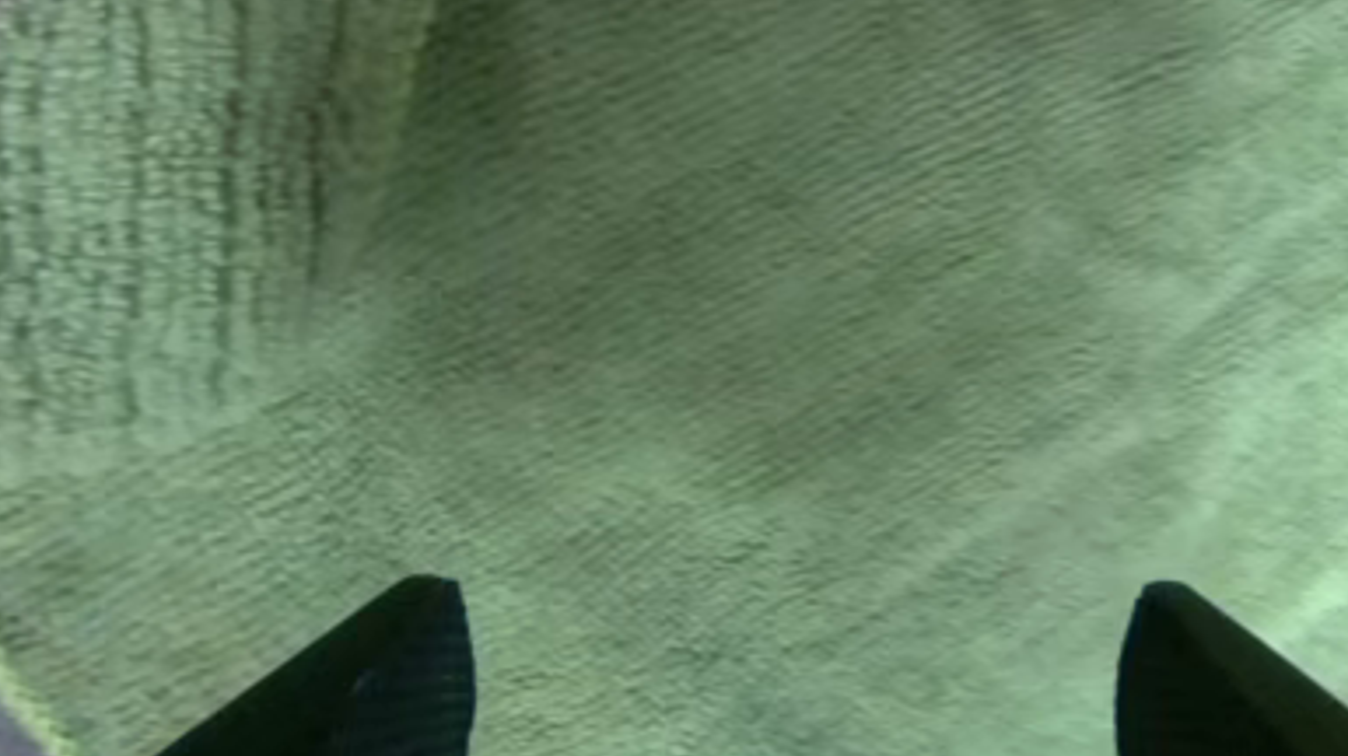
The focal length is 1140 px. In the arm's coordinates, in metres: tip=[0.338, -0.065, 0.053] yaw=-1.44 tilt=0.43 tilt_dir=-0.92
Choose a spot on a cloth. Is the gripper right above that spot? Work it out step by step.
Cloth: pixel (852, 127)
Going straight down, the gripper lands at: (602, 375)
Offset right in the picture: about 0.035 m
Offset up in the picture: about 0.032 m
Picture right, in the arm's axes = (cos(yaw), sin(yaw)) = (cos(-1.44), sin(-1.44)) = (0.130, -0.991)
Picture up, in the arm's axes = (-sin(yaw), cos(yaw)) = (0.991, 0.130)
Move = offset right * picture right + offset up * picture up = 0.035 * (0.130, -0.991) + 0.032 * (0.991, 0.130) = (0.036, -0.031) m
Goal = tip + move = (0.338, -0.065) + (0.036, -0.031) = (0.374, -0.096) m
Distance to move = sqrt(0.036^2 + (-0.031)^2) = 0.048 m
Lined up (within 0.02 m)? 0.048 >= 0.02, so no
